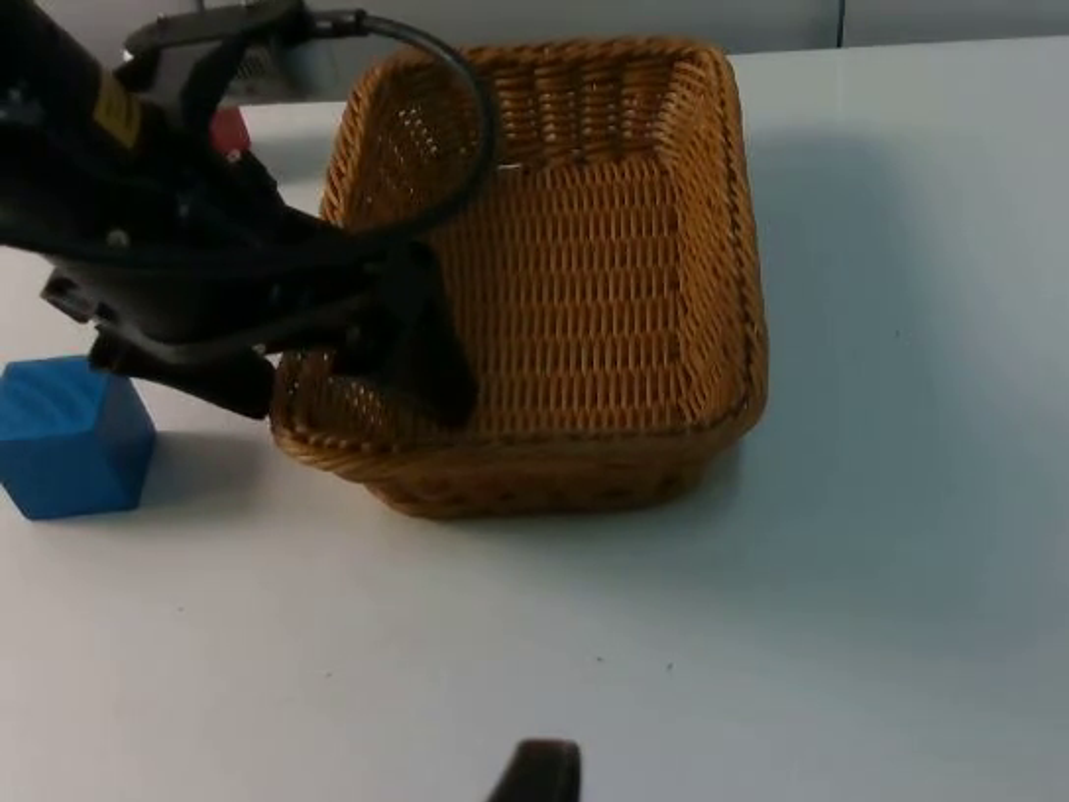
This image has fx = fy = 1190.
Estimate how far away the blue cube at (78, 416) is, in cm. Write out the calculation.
Actual span ≈ 7.0 cm
Edge pixels: (78, 356), (78, 515)
Span in the image = 515 - 356 = 159 px
Distance from the camera = focal length · actual span / span in the image = 1190 · 7.0 / 159 = 52.4 cm
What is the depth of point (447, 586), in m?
0.496
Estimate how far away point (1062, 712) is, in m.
0.438
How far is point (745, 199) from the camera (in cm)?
54.6
